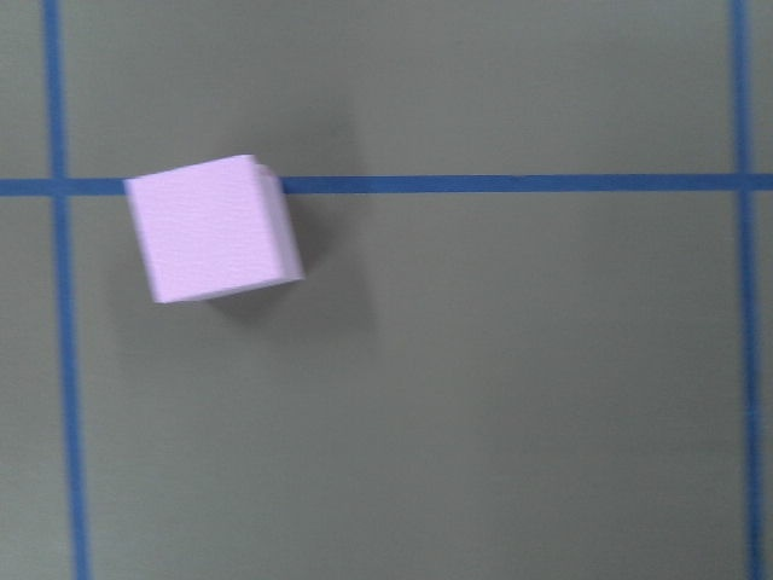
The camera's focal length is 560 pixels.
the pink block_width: 61 millimeters
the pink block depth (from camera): 259 millimeters
